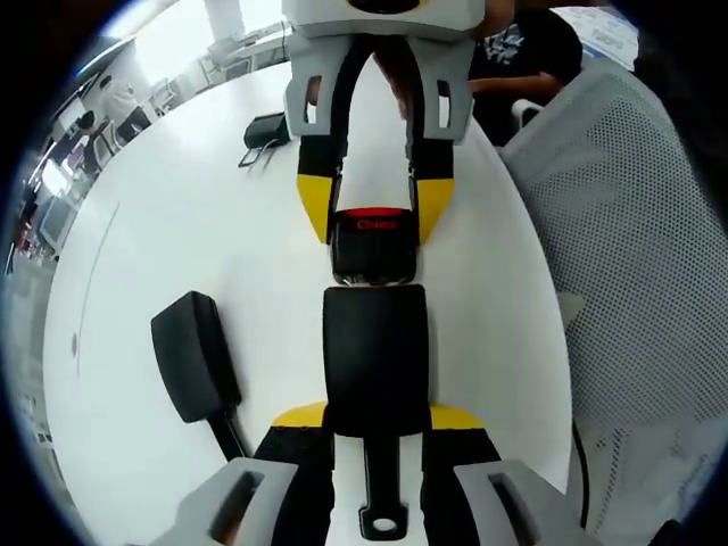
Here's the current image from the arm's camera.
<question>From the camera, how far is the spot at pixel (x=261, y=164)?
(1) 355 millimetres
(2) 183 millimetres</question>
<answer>2</answer>
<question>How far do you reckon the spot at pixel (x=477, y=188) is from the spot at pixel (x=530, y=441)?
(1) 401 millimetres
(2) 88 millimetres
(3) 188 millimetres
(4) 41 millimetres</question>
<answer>3</answer>
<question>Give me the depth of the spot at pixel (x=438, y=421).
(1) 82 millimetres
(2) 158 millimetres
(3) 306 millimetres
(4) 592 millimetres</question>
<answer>1</answer>
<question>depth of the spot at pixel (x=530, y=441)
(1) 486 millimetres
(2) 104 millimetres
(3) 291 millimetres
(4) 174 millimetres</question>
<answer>2</answer>
